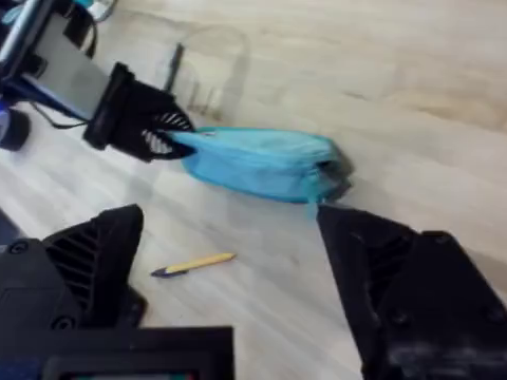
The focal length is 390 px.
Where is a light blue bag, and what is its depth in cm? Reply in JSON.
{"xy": [270, 164], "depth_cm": 40.7}
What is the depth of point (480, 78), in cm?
39.1
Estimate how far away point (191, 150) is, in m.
0.49
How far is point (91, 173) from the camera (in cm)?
71.0
